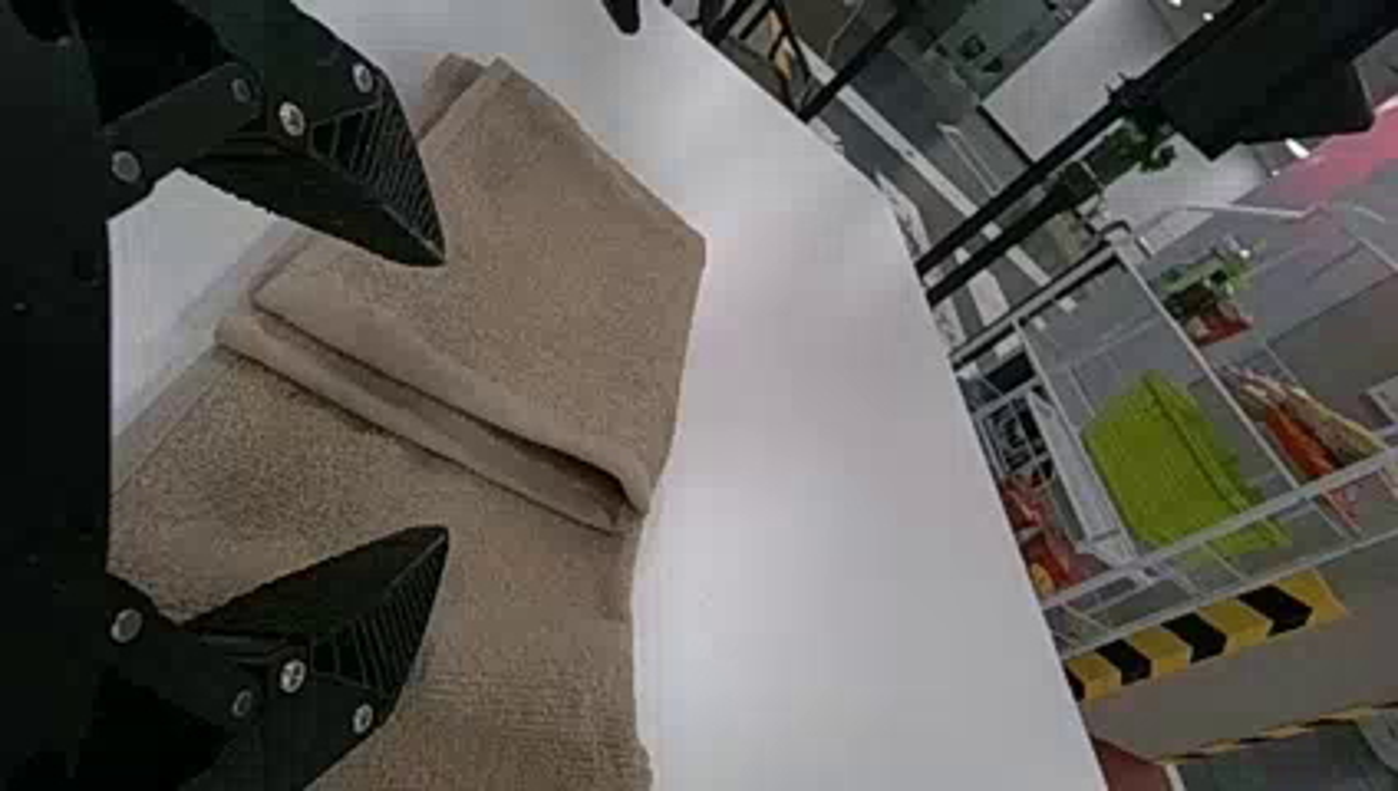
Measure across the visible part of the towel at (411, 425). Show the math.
Real size: about 17.3 cm
Edges: (163, 400), (665, 451)
Size in pixels = sqrt((665 - 163)^2 + (451 - 400)^2) = 505 px
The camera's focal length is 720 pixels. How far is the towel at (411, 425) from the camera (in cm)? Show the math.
Depth = focal length * real size / size in pixels = 720 * 17.3 / 505 = 24.7 cm
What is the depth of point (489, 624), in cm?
21.8
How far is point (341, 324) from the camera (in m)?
0.238
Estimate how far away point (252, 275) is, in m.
0.246
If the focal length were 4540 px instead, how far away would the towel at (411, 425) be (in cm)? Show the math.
Depth = focal length * real size / size in pixels = 4540 * 17.3 / 505 = 155.5 cm
